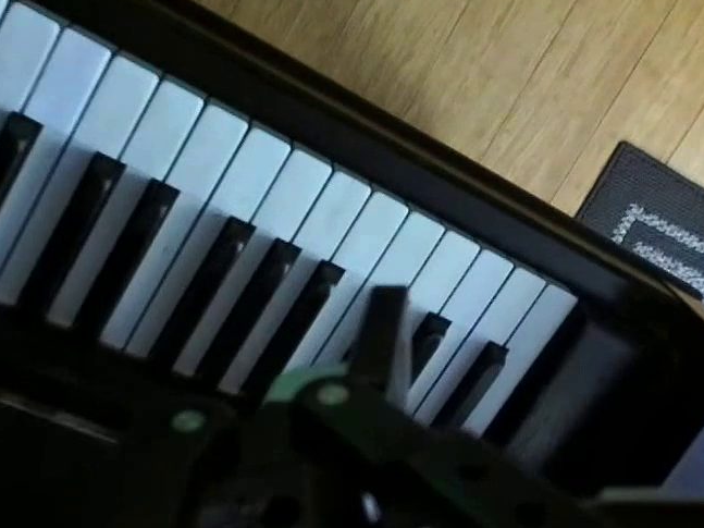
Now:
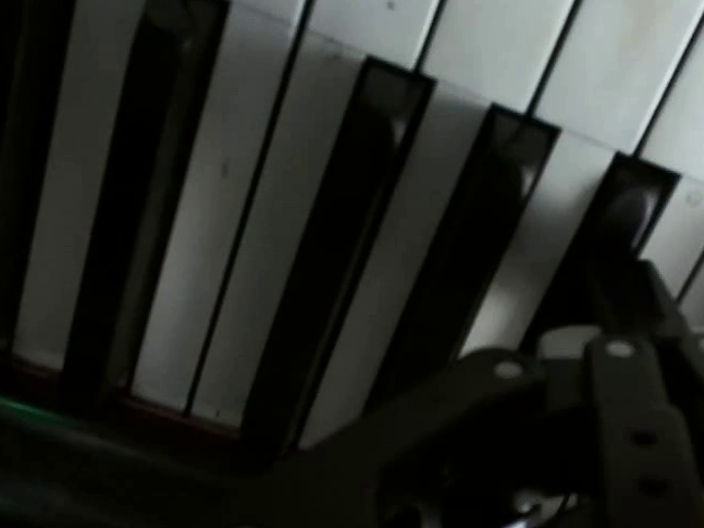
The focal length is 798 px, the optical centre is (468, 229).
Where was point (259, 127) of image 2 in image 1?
[182, 236]
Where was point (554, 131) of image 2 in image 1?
[300, 249]
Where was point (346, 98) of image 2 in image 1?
[220, 229]
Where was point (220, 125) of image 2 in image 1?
[166, 234]
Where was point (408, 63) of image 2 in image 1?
[246, 219]
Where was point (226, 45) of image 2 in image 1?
[175, 205]
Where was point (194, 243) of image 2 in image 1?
[144, 278]
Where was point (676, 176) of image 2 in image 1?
[344, 270]
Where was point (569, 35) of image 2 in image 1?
[308, 216]
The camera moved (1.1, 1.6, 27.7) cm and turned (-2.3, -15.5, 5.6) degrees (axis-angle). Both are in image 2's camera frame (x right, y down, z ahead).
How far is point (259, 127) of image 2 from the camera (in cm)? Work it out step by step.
Match in image 1: (182, 236)
Lens distortion: small
With the camera's turn undone = (182, 236) rotated by (2.3, 15.5, -5.6) degrees = (409, 220)
Parallax in x = 409 - 259 = 150 px
Pixels from centre = 409 - 468 = -59 px
Depth = (focal length * move right - pixels from centre * move ahead) / parallax = (798 * 1.1 - (-59) * 27.7) / 150 = (877.8 - (-1634.3)) / 150 = 2512.1 / 150 = 16.7 cm
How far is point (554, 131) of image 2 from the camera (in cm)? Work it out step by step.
Match in image 1: (300, 249)
Lens distortion: small
With the camera's turn undone = (300, 249) rotated by (2.3, 15.5, -5.6) degrees = (519, 222)
Parallax in y = 222 - 131 = 91 px
Pixels from centre = 222 - 229 = -7 px
Depth = (focal length * move down - pixels from centre * move ahead) / parallax = (798 * 1.6 - (-7) * 27.7) / 91 = (1276.8 - (-193.9)) / 91 = 1470.7 / 91 = 16.2 cm
